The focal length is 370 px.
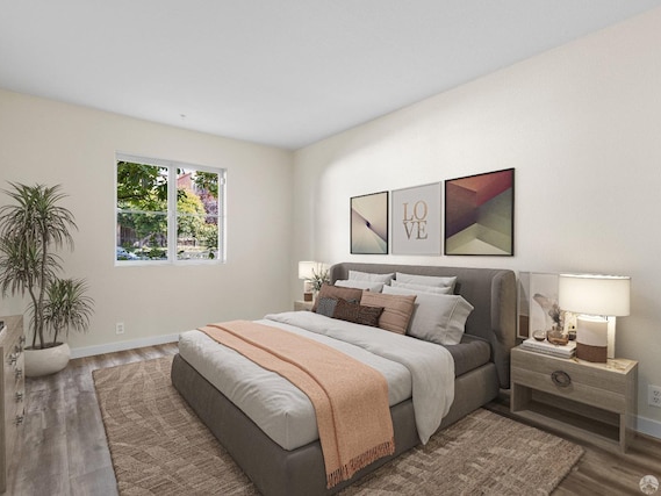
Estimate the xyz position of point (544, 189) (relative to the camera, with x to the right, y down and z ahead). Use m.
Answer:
(1.70, -0.46, 2.89)

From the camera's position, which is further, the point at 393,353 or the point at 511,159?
the point at 511,159

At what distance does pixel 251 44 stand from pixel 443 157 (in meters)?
1.99

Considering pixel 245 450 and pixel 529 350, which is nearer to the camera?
pixel 245 450

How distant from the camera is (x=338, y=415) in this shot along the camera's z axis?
6.25ft

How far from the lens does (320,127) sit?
469 centimetres

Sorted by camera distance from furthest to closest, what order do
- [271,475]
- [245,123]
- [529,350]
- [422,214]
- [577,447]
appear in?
[245,123] → [422,214] → [529,350] → [577,447] → [271,475]

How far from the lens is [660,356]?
7.69 ft

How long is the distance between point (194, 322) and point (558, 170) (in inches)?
174

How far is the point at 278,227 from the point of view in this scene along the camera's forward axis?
5703mm

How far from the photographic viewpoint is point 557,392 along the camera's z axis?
2.44 meters

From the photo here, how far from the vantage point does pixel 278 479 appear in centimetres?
176

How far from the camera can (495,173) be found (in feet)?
10.5

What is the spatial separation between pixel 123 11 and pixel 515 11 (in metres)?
2.60

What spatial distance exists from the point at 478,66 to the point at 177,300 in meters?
4.24

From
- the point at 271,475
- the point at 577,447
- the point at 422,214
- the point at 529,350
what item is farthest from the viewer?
the point at 422,214

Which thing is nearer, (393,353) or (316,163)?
(393,353)

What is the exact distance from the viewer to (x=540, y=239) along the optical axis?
9.56 ft

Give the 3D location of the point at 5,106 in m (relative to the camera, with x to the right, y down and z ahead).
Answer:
(-3.16, -1.38, 3.77)

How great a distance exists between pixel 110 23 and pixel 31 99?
192cm

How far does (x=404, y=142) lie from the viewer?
4.00 m

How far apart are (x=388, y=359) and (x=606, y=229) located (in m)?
1.80

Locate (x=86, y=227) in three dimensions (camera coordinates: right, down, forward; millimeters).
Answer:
(-2655, -228, 4181)
